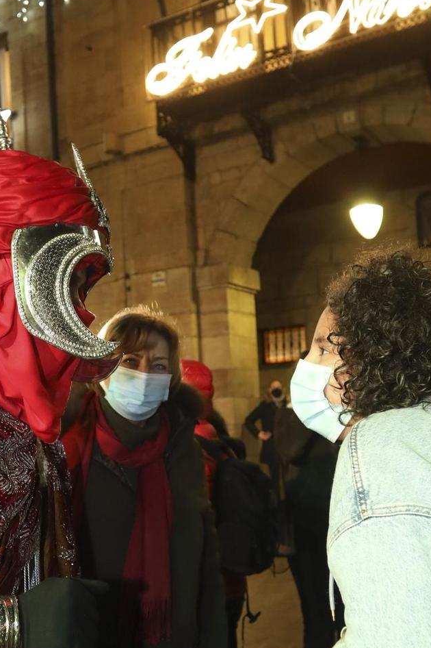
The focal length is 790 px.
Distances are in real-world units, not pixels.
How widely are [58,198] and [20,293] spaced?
263 mm

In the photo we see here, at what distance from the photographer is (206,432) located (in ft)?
12.8

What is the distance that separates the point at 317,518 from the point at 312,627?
1.89ft

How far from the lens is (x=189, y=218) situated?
10928mm

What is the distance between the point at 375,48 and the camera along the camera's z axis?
9.46 metres

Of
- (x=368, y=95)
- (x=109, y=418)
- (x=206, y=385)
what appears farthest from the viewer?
(x=368, y=95)

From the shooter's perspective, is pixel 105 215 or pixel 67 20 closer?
pixel 105 215

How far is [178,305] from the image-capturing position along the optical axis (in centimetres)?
1074

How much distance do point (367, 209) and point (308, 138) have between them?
50.6 inches

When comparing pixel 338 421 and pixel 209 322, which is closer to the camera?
pixel 338 421

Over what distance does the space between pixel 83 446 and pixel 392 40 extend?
8.03 meters

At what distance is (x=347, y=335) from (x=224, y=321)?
8.83m

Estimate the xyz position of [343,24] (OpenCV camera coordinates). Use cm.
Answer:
(143, -342, 966)

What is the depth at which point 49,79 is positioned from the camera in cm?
1227

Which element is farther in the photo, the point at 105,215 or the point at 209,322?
the point at 209,322

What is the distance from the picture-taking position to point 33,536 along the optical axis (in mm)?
1746

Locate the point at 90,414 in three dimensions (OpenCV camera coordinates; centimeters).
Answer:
(-41, 30, 258)

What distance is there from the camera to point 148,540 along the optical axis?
2.51 meters

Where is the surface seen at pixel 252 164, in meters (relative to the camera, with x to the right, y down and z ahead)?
(0.46, -2.05, 10.63)

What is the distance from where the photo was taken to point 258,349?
41.5 ft

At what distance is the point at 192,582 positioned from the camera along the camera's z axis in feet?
8.37

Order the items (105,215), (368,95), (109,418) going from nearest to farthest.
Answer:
(105,215)
(109,418)
(368,95)

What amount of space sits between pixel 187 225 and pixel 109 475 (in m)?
8.58
